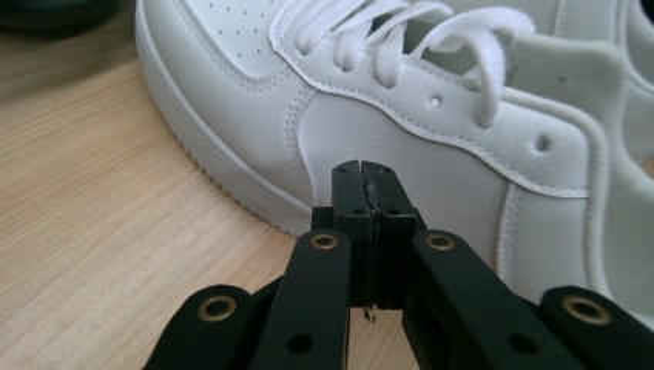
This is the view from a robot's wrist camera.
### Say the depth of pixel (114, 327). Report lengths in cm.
12.3 cm

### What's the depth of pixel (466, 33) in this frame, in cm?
10.1 cm

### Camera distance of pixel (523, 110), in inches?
3.8 in

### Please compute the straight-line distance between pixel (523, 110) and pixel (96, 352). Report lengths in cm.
16.2 cm

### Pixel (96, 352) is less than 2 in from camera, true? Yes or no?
no

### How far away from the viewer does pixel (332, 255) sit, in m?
0.068 m

